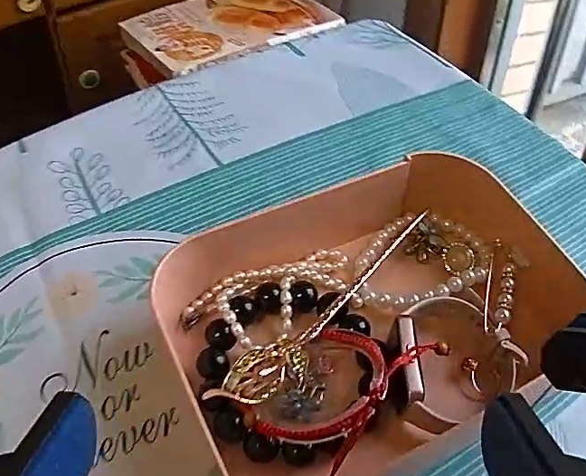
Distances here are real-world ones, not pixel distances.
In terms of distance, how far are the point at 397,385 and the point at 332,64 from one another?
281mm

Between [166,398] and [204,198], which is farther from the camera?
[204,198]

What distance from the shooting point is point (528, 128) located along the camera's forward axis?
378mm

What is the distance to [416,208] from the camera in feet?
0.999

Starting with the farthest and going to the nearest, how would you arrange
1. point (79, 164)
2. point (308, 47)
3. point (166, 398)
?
point (308, 47), point (79, 164), point (166, 398)

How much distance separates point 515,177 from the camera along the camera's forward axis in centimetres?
34.3

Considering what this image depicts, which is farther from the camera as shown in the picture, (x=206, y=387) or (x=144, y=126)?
(x=144, y=126)

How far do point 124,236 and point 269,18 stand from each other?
18.62 inches

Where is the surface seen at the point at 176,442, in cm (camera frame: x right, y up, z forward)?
(-5.1, -9.0, 22.9)

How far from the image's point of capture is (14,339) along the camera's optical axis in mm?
261

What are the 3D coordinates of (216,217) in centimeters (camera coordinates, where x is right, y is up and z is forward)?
(-4.4, 1.2, 31.8)

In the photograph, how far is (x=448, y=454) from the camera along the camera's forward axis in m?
0.215

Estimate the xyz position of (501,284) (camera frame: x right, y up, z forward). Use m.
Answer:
(0.101, -0.022, 0.255)

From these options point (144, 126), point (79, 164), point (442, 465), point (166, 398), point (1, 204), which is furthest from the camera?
point (144, 126)

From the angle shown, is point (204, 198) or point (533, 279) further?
point (204, 198)

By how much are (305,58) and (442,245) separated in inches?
8.44

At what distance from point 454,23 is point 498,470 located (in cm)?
80.2

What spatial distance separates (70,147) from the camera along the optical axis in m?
0.361

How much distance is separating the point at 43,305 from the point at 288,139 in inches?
7.34

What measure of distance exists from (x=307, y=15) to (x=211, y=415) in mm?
593

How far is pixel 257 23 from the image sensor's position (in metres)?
0.669

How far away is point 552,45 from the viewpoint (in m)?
0.701

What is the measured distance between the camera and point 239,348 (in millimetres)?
254
